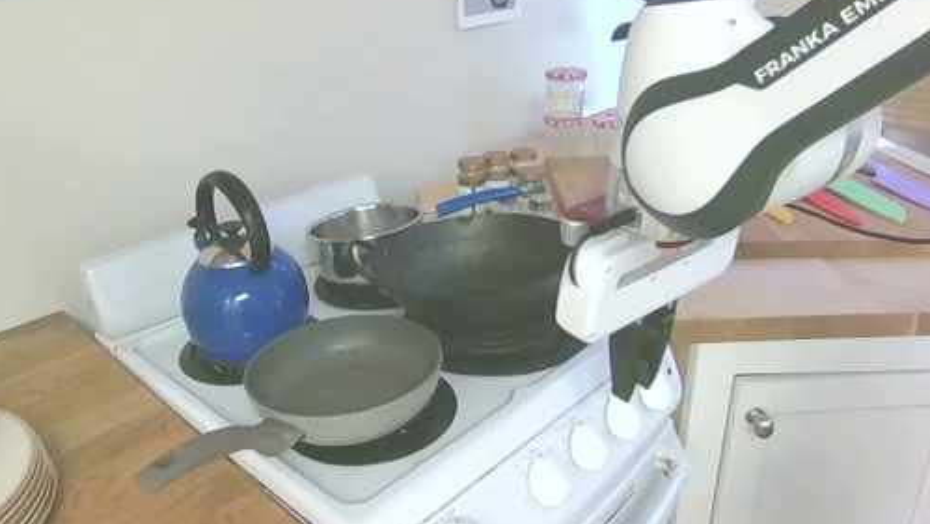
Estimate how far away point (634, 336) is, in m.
0.623
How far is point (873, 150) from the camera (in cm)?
47.3
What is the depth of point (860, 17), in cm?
34.8
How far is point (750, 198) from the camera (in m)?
0.412
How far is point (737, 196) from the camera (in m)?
0.413
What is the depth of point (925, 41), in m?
0.332
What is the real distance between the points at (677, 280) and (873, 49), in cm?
29.9
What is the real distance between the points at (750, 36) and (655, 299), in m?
0.221
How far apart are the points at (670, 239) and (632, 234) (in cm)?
3.0
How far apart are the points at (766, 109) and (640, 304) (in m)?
0.243
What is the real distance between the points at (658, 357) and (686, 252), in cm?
10.4
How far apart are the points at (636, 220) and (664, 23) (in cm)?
14.9
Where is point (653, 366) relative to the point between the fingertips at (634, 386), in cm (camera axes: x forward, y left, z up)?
-1.1, -1.3, 2.1
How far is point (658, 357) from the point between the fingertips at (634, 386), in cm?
3.7
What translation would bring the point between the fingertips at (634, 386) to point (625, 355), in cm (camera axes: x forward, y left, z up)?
-3.6, 2.1, 3.5
